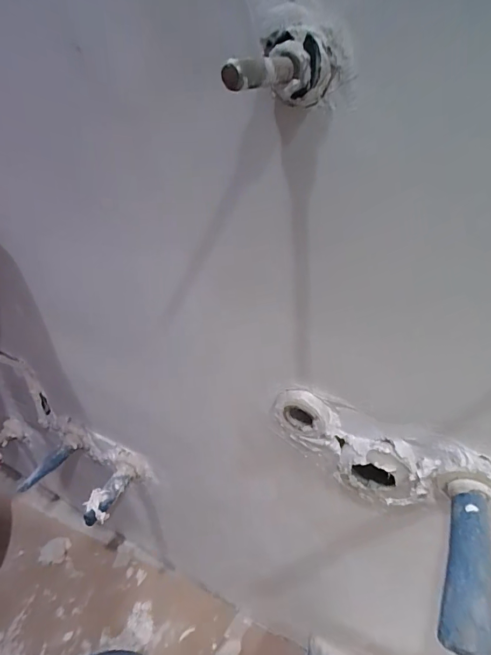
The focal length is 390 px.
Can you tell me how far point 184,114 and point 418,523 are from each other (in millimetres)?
325

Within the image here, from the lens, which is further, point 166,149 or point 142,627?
point 142,627

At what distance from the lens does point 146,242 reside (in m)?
0.332

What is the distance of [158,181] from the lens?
0.243m

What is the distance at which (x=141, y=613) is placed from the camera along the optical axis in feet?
2.045

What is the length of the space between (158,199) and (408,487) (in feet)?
0.885

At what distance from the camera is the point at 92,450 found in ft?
1.670

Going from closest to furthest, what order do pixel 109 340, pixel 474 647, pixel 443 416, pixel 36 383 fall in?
1. pixel 474 647
2. pixel 443 416
3. pixel 109 340
4. pixel 36 383

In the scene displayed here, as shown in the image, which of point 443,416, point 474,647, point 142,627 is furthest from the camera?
point 142,627

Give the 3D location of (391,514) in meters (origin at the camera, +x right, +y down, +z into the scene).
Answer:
(0.119, 0.152, 0.314)

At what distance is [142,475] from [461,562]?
0.377 meters

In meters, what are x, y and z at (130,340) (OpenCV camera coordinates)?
(-0.105, 0.012, 0.351)

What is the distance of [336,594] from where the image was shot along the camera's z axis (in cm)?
44.0

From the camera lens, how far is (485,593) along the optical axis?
19.8cm

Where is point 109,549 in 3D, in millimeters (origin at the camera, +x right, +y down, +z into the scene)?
(-244, 397, 689)

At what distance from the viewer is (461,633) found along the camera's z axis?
18.7 cm

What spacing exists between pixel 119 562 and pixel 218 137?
0.731 meters

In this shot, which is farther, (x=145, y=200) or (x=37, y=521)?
(x=37, y=521)

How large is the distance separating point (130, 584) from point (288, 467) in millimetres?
500

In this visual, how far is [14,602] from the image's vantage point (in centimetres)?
63.3

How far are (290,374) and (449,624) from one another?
16.1 centimetres

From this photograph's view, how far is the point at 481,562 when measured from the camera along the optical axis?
208 millimetres

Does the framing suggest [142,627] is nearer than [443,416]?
No
